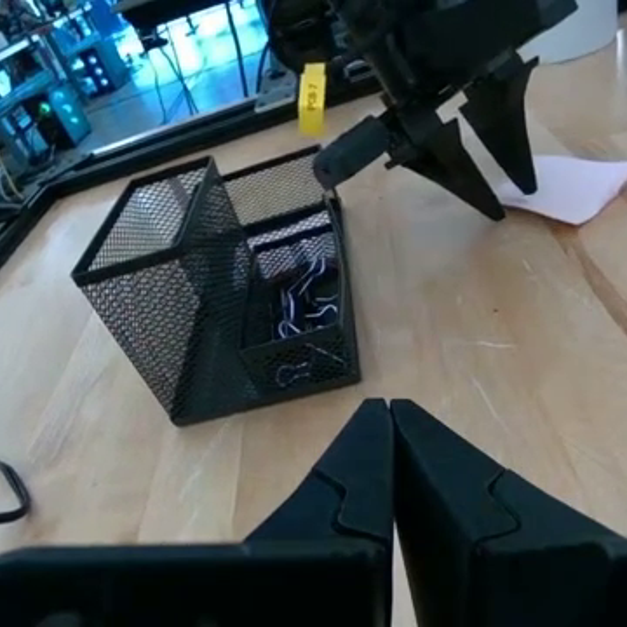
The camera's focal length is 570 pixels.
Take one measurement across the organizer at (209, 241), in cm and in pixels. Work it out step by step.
Actual size ~ 13.9 cm
Edge pixels: (186, 162), (248, 407)
Apparent size = sqrt((248 - 186)**2 + (407 - 162)**2) = 253 px
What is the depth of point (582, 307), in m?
0.27
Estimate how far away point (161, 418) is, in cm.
30.7
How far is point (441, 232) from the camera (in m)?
0.36
